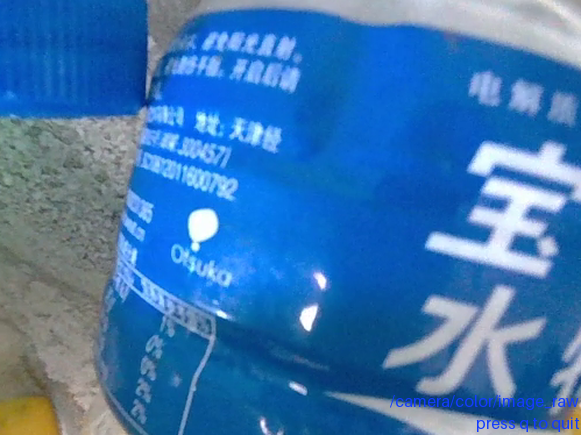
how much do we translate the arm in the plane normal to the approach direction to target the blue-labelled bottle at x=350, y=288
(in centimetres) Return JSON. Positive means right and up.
{"right_cm": 0.8, "up_cm": 4.7}
